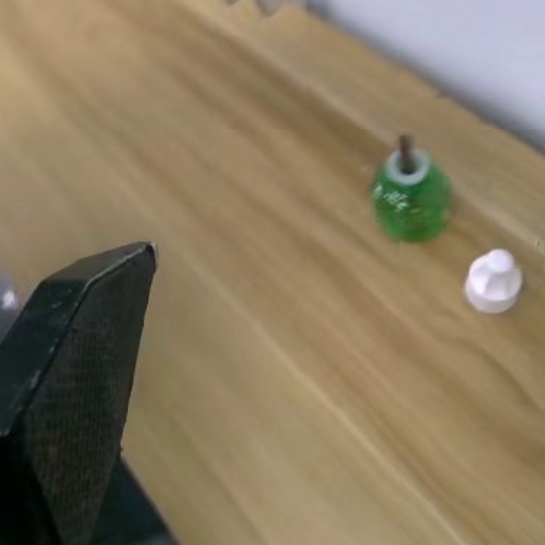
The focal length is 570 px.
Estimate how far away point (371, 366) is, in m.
0.287
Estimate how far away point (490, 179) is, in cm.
33.2
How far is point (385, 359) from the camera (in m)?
0.288
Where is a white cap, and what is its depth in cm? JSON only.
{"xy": [496, 279], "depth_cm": 28.0}
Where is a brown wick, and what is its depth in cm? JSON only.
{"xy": [404, 144], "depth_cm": 28.7}
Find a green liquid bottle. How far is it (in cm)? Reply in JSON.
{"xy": [412, 192], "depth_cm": 29.7}
